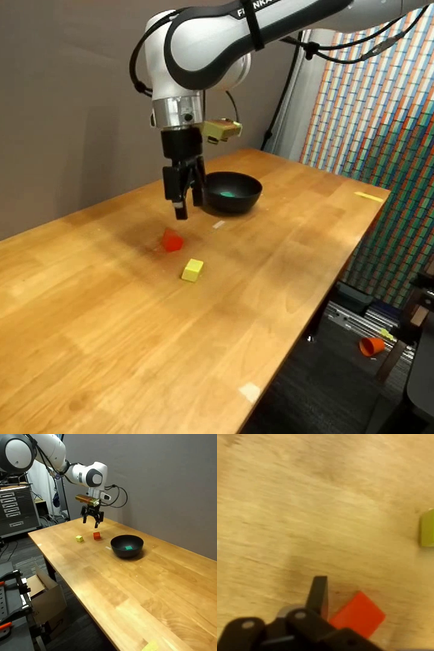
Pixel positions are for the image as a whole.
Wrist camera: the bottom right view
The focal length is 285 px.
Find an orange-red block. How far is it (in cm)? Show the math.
Position in the image: (362, 614)
Edges: (344, 605), (372, 633)
Apparent span = √((372 - 344)² + (633 - 605)²) = 40 px
Actual span ≈ 3.4 cm
Depth = focal length · actual span / apparent span = 285 · 3.4 / 40 = 24.2 cm
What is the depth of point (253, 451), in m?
0.229
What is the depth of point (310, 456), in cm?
23.8
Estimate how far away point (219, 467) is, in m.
0.225
